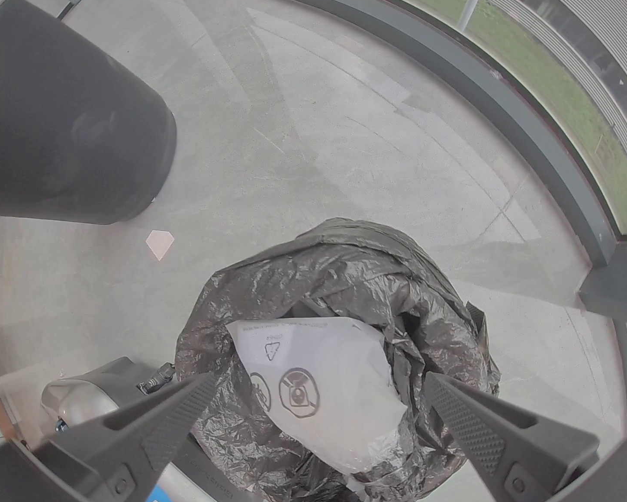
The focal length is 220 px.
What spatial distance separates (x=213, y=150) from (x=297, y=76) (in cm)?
20.8

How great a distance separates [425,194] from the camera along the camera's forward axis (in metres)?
0.337

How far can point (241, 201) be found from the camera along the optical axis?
0.376m

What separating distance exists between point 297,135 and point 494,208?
36.1cm

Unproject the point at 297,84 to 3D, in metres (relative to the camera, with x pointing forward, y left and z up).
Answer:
(0.361, 0.030, 0.306)

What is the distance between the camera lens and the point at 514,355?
1.030ft

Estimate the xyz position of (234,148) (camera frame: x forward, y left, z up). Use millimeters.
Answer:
(378, 142, 187)

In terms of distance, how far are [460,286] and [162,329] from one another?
23.18 inches

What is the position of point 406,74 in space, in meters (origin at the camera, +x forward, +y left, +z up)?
(0.331, -0.167, 0.322)

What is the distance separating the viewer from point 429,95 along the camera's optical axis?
0.327 metres

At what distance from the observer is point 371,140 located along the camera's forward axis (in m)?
0.343

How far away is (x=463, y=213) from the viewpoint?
1.088ft

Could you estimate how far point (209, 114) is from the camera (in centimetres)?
38.8

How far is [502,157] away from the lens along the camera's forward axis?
0.309 metres

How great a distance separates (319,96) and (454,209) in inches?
11.84

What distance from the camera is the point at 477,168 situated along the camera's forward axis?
1.047ft

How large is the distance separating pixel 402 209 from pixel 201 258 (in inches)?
14.14

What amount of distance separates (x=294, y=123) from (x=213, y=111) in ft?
0.576
